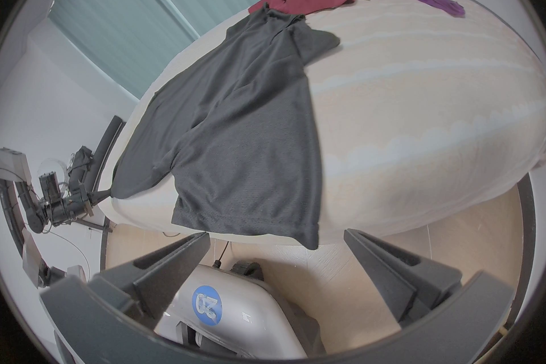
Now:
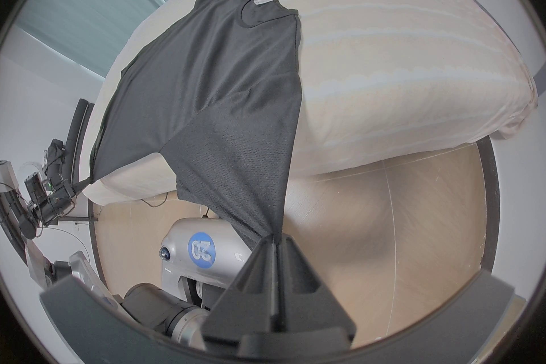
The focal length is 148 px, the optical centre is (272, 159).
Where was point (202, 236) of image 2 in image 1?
[210, 291]
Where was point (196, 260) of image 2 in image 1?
[199, 313]
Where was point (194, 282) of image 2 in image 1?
[194, 332]
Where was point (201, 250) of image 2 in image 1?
[206, 306]
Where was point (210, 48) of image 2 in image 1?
[234, 83]
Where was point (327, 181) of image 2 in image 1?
hidden
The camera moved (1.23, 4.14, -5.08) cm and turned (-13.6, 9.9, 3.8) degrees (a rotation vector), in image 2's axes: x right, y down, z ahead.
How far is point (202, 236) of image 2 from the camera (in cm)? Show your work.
Match in image 1: (210, 291)
Lens distortion: too large to triangulate
Depth by eye ≈ 32.8 cm
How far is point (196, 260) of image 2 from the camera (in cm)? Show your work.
Match in image 1: (199, 313)
Lens distortion: too large to triangulate
Depth by eye ≈ 31.4 cm
